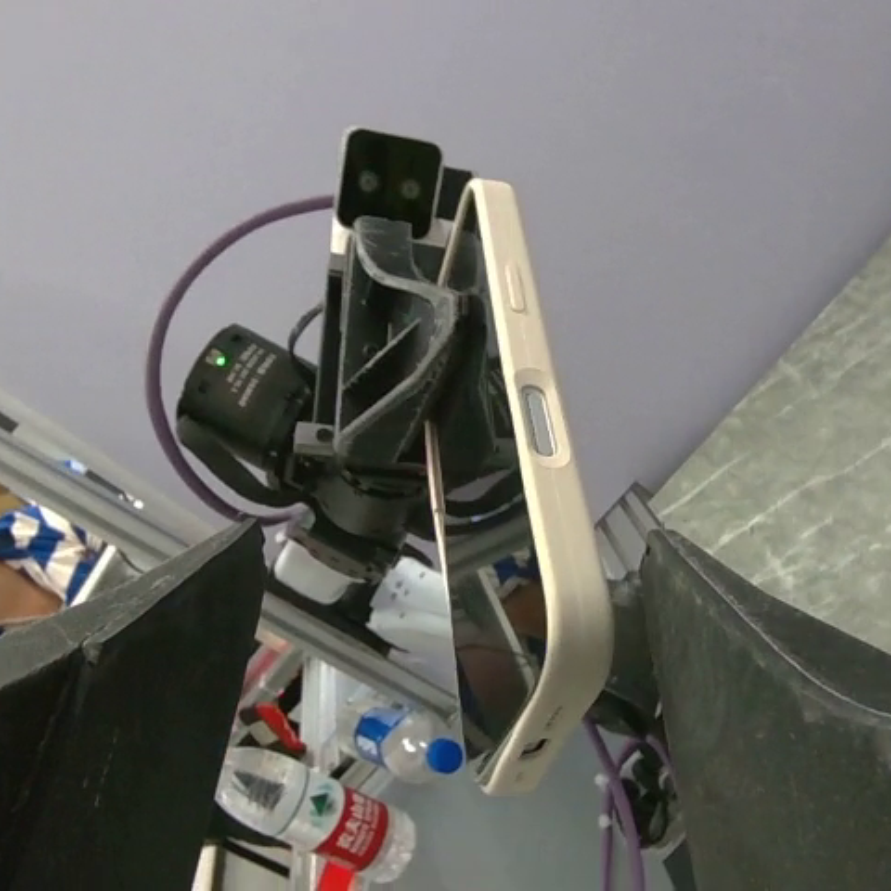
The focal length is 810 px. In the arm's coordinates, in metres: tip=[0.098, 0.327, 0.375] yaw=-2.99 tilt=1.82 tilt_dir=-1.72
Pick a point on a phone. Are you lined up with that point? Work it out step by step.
Phone: pixel (528, 695)
Spot straight below the gripper: (508, 583)
Gap right in the picture ~ -0.007 m (measured in the arm's xy plane; from this camera angle, the point appears right of the landing spot)
Gap up in the picture ~ -0.017 m
Picture right, in the arm's axes = (cos(yaw), sin(yaw)) = (cos(-2.99), sin(-2.99)) = (-0.989, -0.151)
Picture up, in the arm's axes = (-sin(yaw), cos(yaw)) = (0.151, -0.989)
Move = gap right * picture right + gap up * picture up = -0.007 * (-0.989, -0.151) + (-0.017) * (0.151, -0.989) = (0.004, 0.018) m
New position = tip + move = (0.098, 0.327) + (0.004, 0.018) = (0.102, 0.345) m
Distance to move = sqrt(0.004**2 + 0.018**2) = 0.018 m
Lined up (within 0.02 m)? 0.018 < 0.02, so yes
